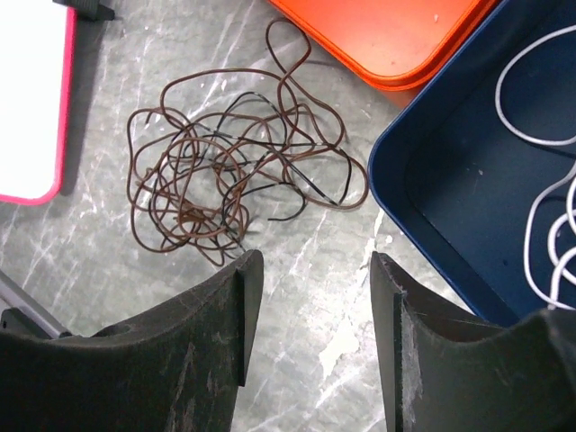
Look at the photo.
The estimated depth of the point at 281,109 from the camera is 24.4 cm.
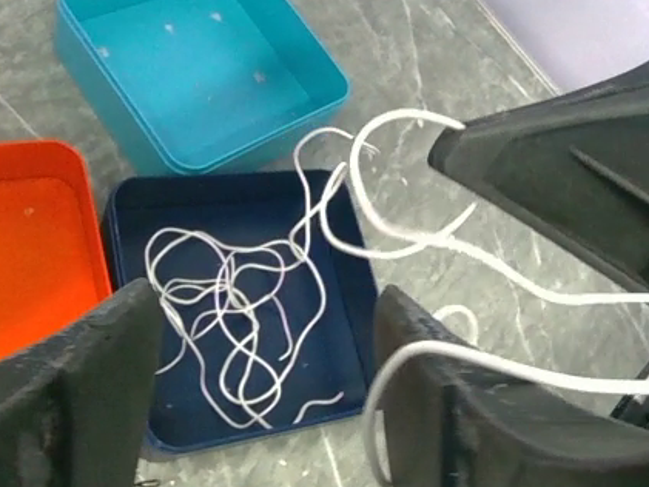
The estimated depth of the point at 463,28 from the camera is 74.7 cm.
